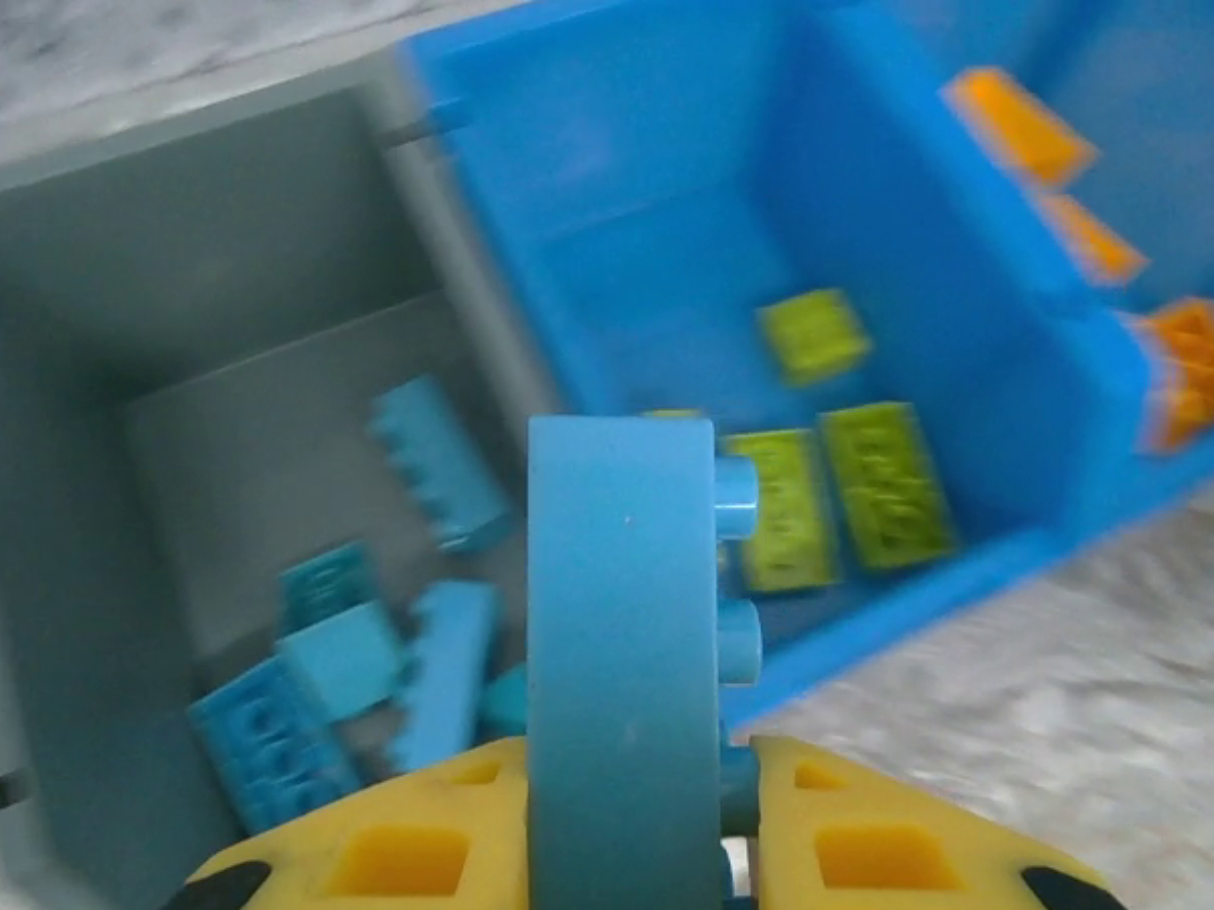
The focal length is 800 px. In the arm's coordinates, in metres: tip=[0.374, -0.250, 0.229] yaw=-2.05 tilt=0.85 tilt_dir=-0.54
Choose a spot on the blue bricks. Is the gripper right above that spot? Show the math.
Blue bricks: at (278, 729)
Where the gripper would land: (642, 785)
Error right in the picture ≈ -0.110 m
Error up in the picture ≈ 0.024 m
Picture right, in the arm's axes = (cos(yaw), sin(yaw)) = (cos(-2.05), sin(-2.05)) = (-0.461, -0.887)
Picture up, in the arm's axes = (-sin(yaw), cos(yaw)) = (0.887, -0.461)
Move = error right * picture right + error up * picture up = -0.110 * (-0.461, -0.887) + 0.024 * (0.887, -0.461) = (0.072, 0.087) m
Target = tip + move = (0.374, -0.250) + (0.072, 0.087) = (0.446, -0.163) m
Length of the move = sqrt(0.072^2 + 0.087^2) = 0.113 m
Lined up (within 0.02 m)? 0.113 >= 0.02, so no
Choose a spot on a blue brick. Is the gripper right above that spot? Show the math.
Blue brick: at (618, 607)
Where the gripper would land: (642, 785)
Error right in the picture ≈ -0.003 m
Error up in the picture ≈ 0.015 m
Picture right, in the arm's axes = (cos(yaw), sin(yaw)) = (cos(-2.05), sin(-2.05)) = (-0.461, -0.887)
Picture up, in the arm's axes = (-sin(yaw), cos(yaw)) = (0.887, -0.461)
Move = error right * picture right + error up * picture up = -0.003 * (-0.461, -0.887) + 0.015 * (0.887, -0.461) = (0.015, -0.004) m
Target = tip + move = (0.374, -0.250) + (0.015, -0.004) = (0.389, -0.254) m
Length of the move = sqrt(0.015^2 + (-0.004)^2) = 0.016 m
Lined up (within 0.02 m)? 0.016 < 0.02, so yes
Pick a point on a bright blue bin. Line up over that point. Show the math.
Bright blue bin: at (622, 183)
Where the gripper would land: (642, 785)
Error right in the picture ≈ 0.004 m
Error up in the picture ≈ 0.251 m
Picture right, in the arm's axes = (cos(yaw), sin(yaw)) = (cos(-2.05), sin(-2.05)) = (-0.461, -0.887)
Picture up, in the arm's axes = (-sin(yaw), cos(yaw)) = (0.887, -0.461)
Move = error right * picture right + error up * picture up = 0.004 * (-0.461, -0.887) + 0.251 * (0.887, -0.461) = (0.221, -0.119) m
Target = tip + move = (0.374, -0.250) + (0.221, -0.119) = (0.595, -0.369) m
Length of the move = sqrt(0.221^2 + (-0.119)^2) = 0.251 m
Lined up already (within 0.02 m)? 0.251 >= 0.02, so no
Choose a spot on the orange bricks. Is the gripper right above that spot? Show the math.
Orange bricks: at (1188, 365)
Where the gripper would land: (642, 785)
Error right in the picture ≈ 0.241 m
Error up in the picture ≈ 0.170 m
Picture right, in the arm's axes = (cos(yaw), sin(yaw)) = (cos(-2.05), sin(-2.05)) = (-0.461, -0.887)
Picture up, in the arm's axes = (-sin(yaw), cos(yaw)) = (0.887, -0.461)
Move = error right * picture right + error up * picture up = 0.241 * (-0.461, -0.887) + 0.170 * (0.887, -0.461) = (0.040, -0.292) m
Target = tip + move = (0.374, -0.250) + (0.040, -0.292) = (0.414, -0.542) m
Length of the move = sqrt(0.040^2 + (-0.292)^2) = 0.295 m
Lined up (within 0.02 m)? 0.295 >= 0.02, so no
